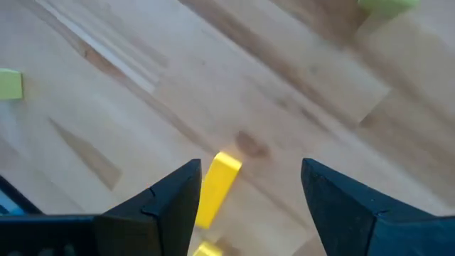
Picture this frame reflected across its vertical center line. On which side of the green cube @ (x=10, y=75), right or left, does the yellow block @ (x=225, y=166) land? left
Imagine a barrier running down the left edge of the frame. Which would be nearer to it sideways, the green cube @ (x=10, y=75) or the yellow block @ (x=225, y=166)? the green cube
